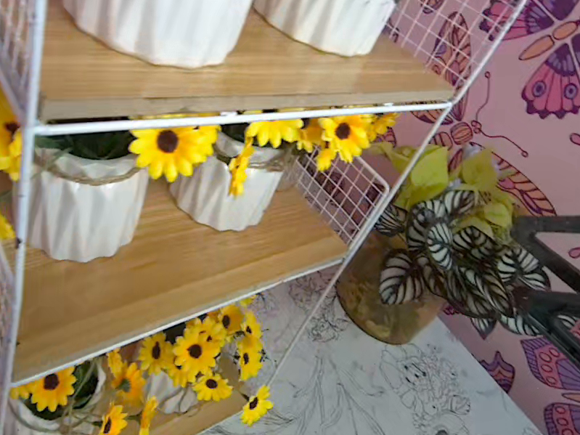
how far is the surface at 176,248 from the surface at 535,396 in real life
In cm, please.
Roughly 66.7cm.

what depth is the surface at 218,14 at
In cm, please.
I'd say 21.1cm.

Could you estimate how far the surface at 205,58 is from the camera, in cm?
22.4cm.

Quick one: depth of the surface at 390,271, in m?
Somewhere near 0.620m.

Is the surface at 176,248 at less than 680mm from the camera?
Yes.

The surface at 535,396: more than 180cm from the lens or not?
No.

